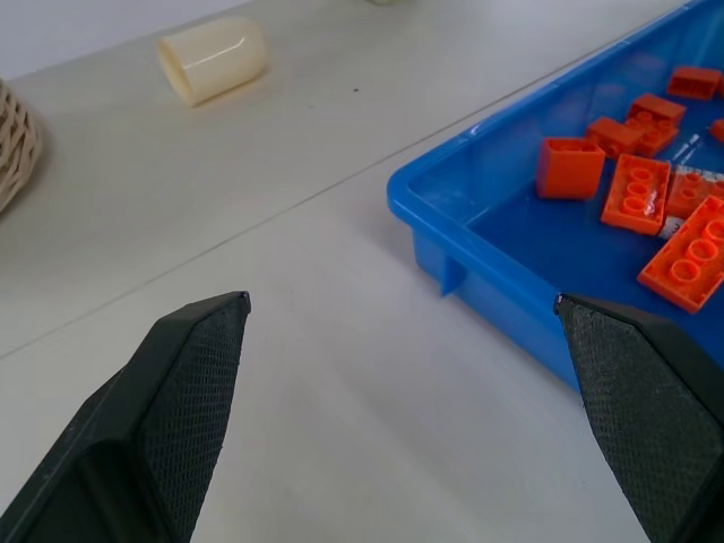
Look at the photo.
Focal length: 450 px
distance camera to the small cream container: 0.373 m
